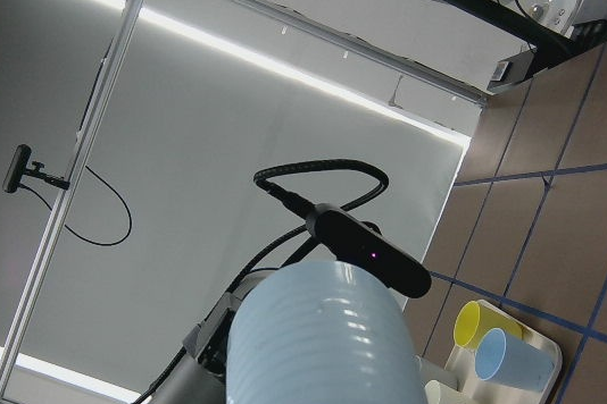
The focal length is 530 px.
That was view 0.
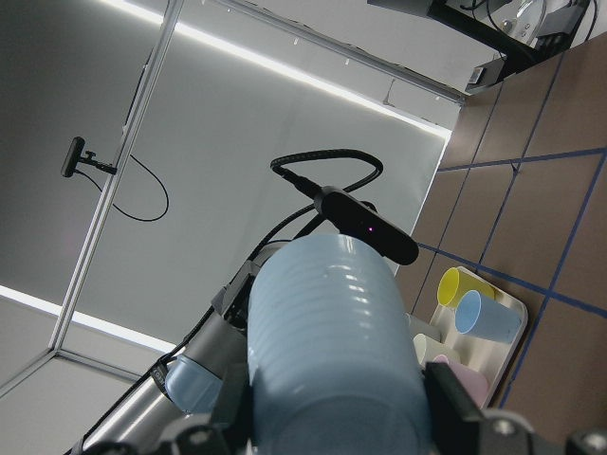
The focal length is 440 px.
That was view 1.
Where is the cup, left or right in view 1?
Right
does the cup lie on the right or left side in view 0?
Right
